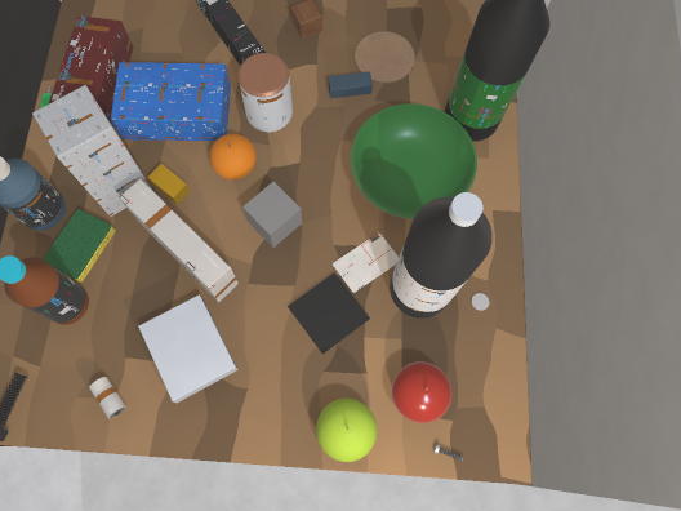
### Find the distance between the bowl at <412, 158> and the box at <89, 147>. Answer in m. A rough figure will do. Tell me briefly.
Taking depth into account, the bowl at <412, 158> and the box at <89, 147> are 0.47 metres apart.

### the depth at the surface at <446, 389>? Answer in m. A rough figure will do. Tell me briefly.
From the viewpoint of this photo, the surface at <446, 389> is 0.80 metres away.

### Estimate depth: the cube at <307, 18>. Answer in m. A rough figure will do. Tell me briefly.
The camera is separated from the cube at <307, 18> by 0.99 metres.

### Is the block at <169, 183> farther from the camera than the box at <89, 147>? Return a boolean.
true

